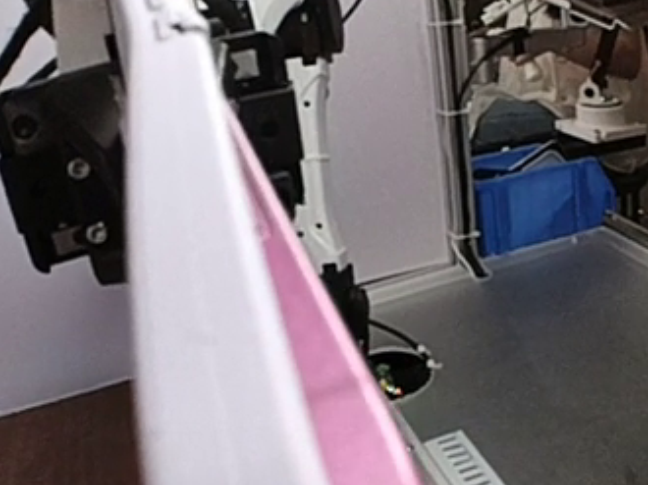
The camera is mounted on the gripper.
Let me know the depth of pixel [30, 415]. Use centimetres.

About 72.7 cm

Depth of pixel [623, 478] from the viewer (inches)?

About 19.1 in

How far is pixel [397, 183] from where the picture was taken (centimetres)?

About 84.6 cm

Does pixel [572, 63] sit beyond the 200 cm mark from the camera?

Nope

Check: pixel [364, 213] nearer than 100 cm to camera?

Yep

